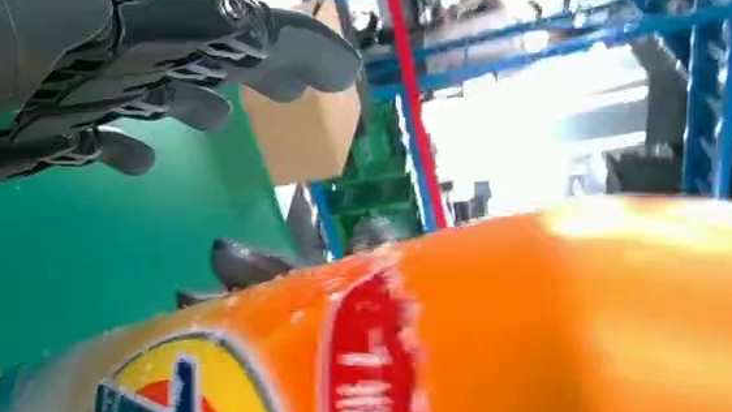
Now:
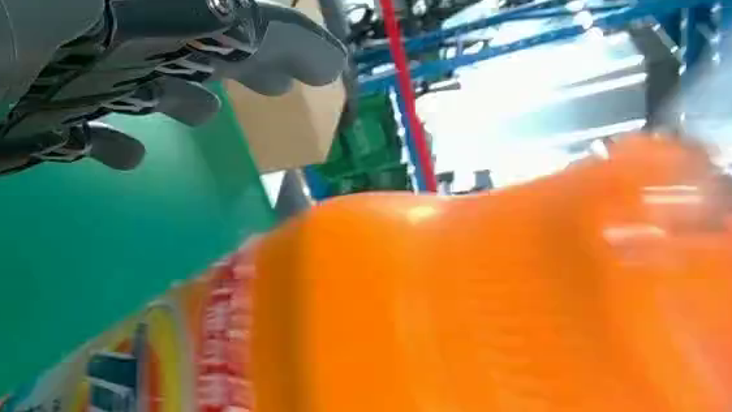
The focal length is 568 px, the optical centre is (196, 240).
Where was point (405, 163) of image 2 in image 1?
[409, 172]
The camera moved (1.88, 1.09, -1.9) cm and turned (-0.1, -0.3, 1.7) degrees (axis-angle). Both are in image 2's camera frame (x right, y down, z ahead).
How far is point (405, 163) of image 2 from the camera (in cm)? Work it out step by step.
Match in image 1: (409, 172)
Lens distortion: small
With the camera's turn undone = (409, 172) rotated by (0.1, 0.3, -1.7) degrees = (410, 165)
Disparity in x = 410 - 405 = 5 px, too small to triangulate
Depth by eye: about 282.7 cm
